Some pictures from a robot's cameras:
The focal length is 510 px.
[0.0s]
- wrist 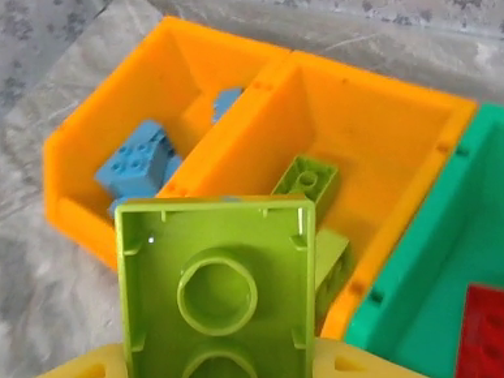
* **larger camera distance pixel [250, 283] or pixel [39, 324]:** pixel [39, 324]
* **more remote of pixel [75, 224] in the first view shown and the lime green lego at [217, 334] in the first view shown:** pixel [75, 224] in the first view shown
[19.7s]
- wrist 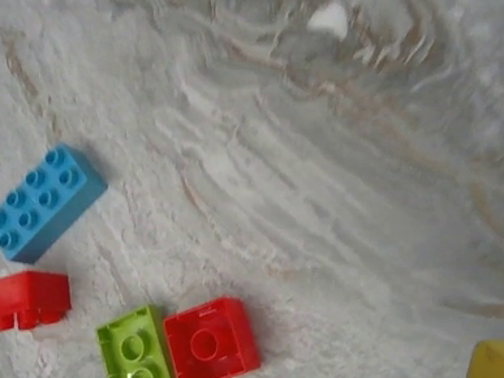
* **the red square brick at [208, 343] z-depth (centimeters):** 21.9
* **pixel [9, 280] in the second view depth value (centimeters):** 24.4
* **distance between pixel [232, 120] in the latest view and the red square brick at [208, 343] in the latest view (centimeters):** 11.0
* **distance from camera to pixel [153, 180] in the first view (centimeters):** 35.0
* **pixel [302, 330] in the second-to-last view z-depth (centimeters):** 8.0
